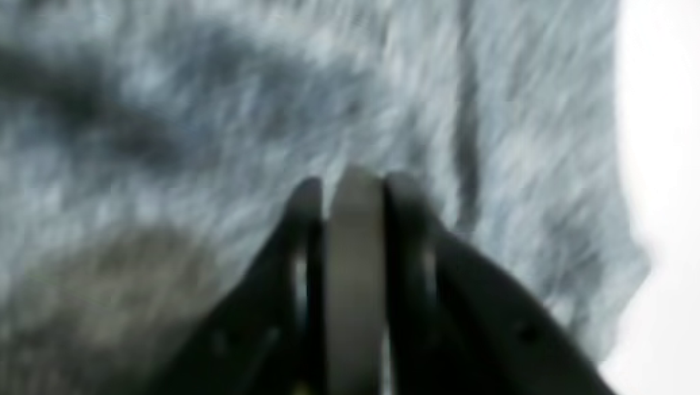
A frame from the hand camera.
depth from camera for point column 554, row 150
6.2 inches

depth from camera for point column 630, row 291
6.5 inches

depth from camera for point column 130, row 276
4.6 inches

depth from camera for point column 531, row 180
6.1 inches

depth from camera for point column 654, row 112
6.6 inches

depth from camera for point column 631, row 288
6.5 inches

